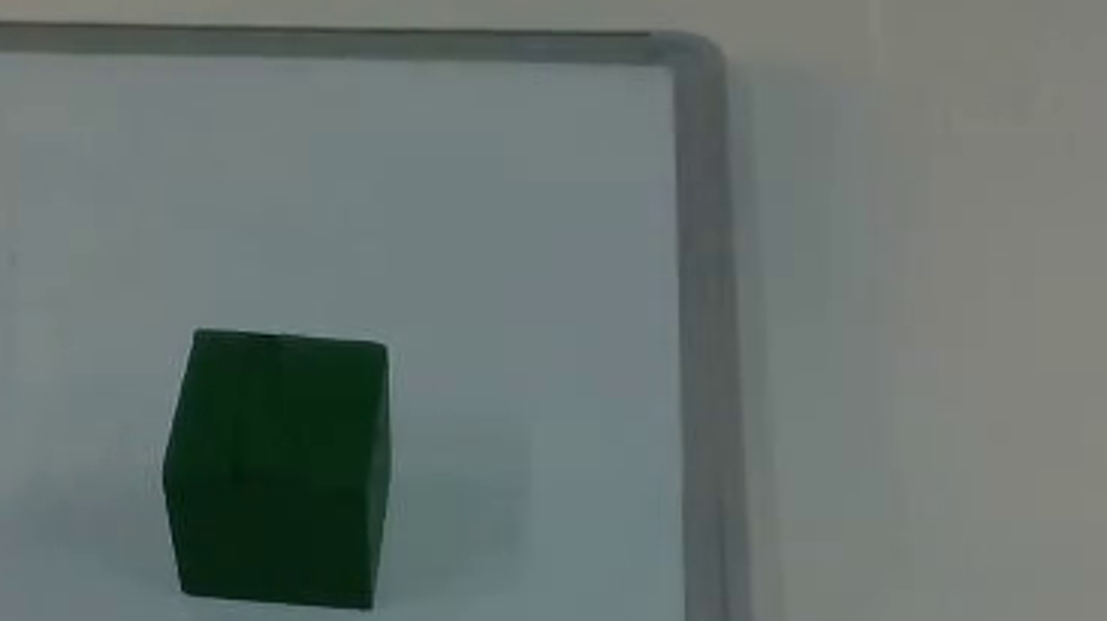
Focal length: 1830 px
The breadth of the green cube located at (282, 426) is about 0.053 metres.
